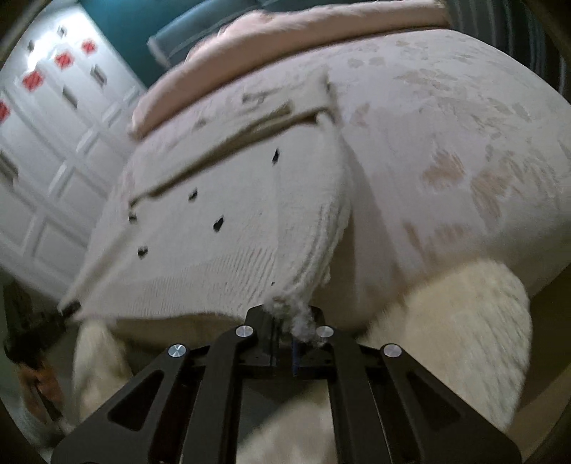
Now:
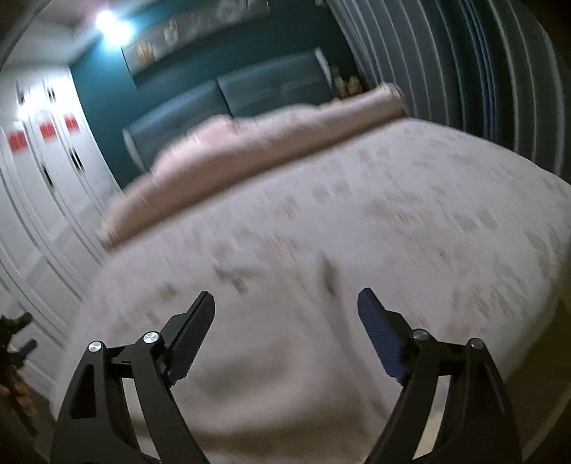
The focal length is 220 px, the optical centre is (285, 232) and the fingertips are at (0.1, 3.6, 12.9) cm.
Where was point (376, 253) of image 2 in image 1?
[407, 103]
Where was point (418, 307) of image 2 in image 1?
[448, 146]
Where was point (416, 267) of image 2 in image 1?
[447, 119]
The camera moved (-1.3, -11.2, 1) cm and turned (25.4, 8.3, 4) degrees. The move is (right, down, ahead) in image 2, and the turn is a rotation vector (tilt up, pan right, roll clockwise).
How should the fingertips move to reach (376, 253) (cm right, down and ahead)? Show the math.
In image 1: (407, 103)
Lens distortion: too large to triangulate
Estimated depth: about 33.9 cm
Right of the camera: about 14.9 cm
Down from the camera: about 3.6 cm
From the fingertips = (right, down, depth) - fingertips = (14.9, 3.6, 33.9) - (0.1, 3.6, 12.9) = (14.8, 0.0, 21.0) cm
Would closing now pinch that exact spot? no
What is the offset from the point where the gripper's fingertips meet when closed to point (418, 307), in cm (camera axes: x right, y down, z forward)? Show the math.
In image 1: (448, 146)
Lens distortion: too large to triangulate
Estimated depth: about 23.5 cm
Right of the camera: about 17.1 cm
Down from the camera: about 9.8 cm
From the fingertips = (right, down, depth) - fingertips = (17.1, 9.8, 23.5) - (0.1, 3.6, 12.9) = (17.0, 6.2, 10.6) cm
Would closing now pinch that exact spot? no
